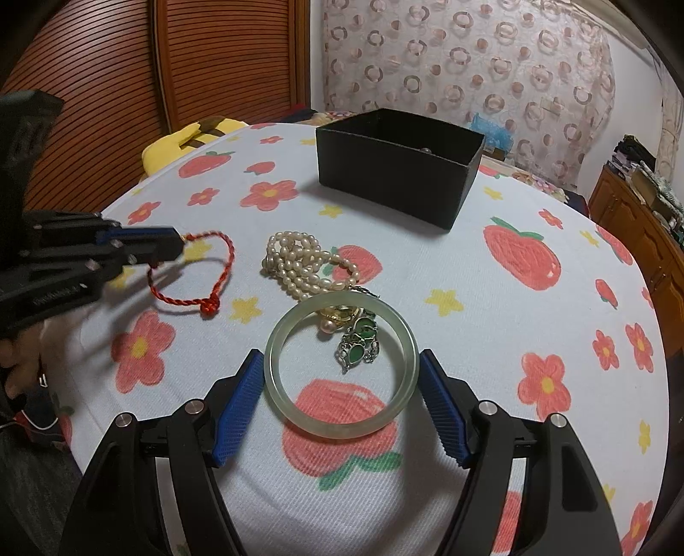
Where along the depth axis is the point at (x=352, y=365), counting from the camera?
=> About 12.2 centimetres from the camera.
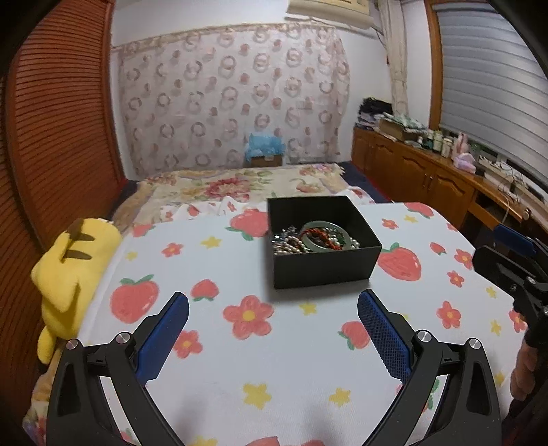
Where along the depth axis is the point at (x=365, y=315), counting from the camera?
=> About 9.8 centimetres from the camera.
